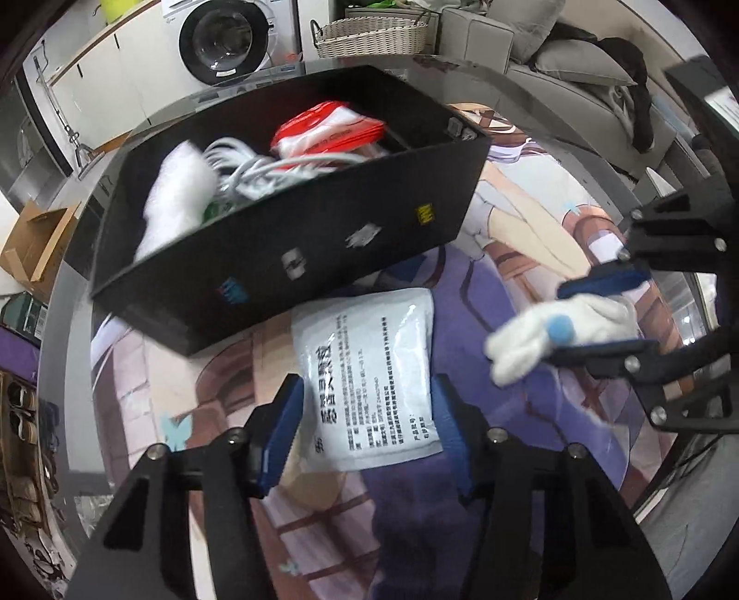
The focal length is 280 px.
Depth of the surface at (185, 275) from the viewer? 0.086 meters
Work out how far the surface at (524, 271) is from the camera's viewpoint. 0.153 meters
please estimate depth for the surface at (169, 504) 0.048 meters
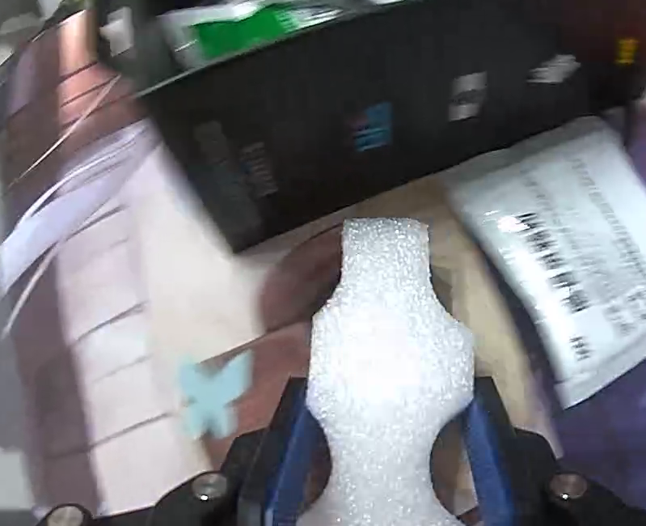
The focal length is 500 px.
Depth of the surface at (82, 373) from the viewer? 0.144 meters
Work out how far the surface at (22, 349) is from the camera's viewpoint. 0.151 meters
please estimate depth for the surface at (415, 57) 0.107 meters
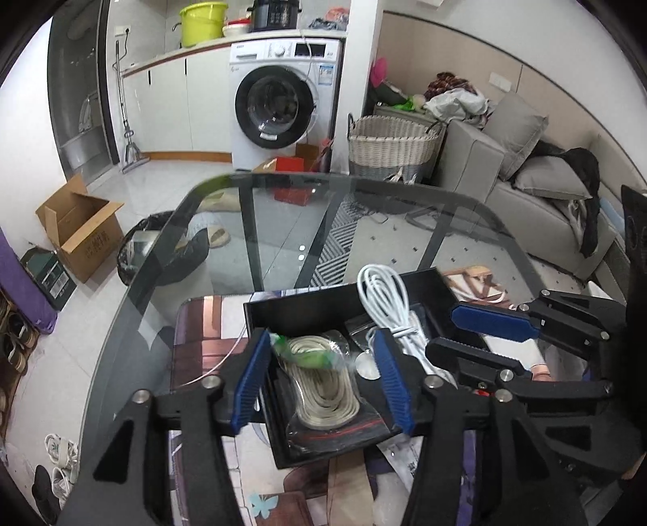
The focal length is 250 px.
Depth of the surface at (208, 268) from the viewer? 0.333 meters
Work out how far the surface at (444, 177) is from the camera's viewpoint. 1.173 meters
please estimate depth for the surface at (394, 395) 0.082 meters
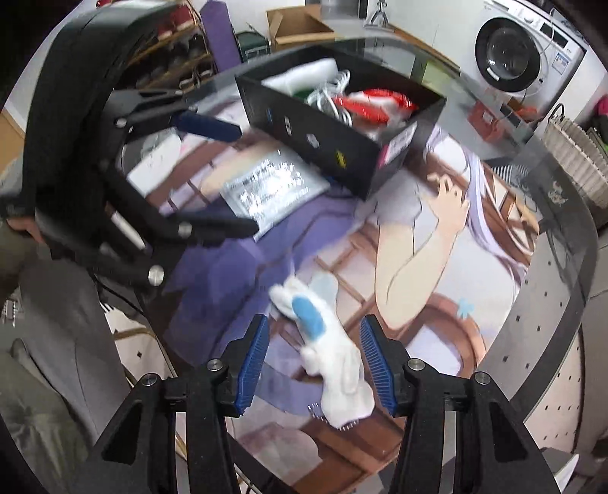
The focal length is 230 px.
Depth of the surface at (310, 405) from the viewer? 0.151 meters
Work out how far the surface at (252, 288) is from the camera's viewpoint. 0.179 meters
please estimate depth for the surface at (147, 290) 0.086 meters
